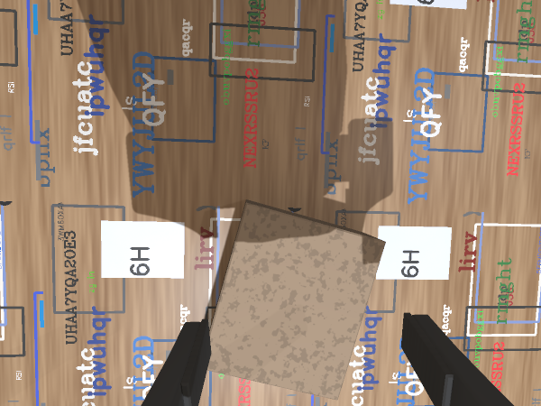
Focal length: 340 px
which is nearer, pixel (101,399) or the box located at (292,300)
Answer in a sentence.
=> The box located at (292,300) is closer to the camera.
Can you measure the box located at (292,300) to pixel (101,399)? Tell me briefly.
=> About 13.0 centimetres apart.
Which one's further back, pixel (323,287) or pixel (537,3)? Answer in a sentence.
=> It's pixel (537,3).
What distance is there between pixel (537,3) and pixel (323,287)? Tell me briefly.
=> Just about 20.8 centimetres.
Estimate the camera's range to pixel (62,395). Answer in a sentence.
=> Its depth is about 19.1 centimetres.
